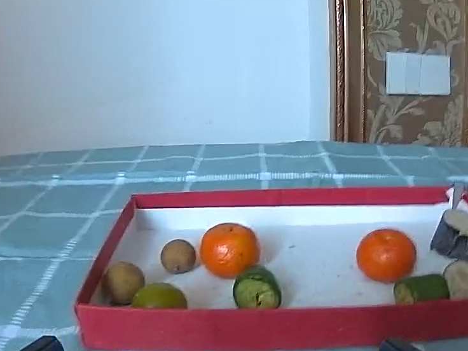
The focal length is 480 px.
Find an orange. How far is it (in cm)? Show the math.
Position in the image: (229, 248)
Opposite edges: (203, 265), (253, 232)
Apparent size = sqrt((253 - 203)^2 + (265 - 232)^2) = 60 px
True size ≈ 4.4 cm
Distance = focal length * true size / apparent size = 480 * 4.4 / 60 = 35.2 cm
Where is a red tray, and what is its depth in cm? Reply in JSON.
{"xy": [331, 309], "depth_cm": 25.5}
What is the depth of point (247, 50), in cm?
93.2
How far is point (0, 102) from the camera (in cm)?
86.0
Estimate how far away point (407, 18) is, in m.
0.89
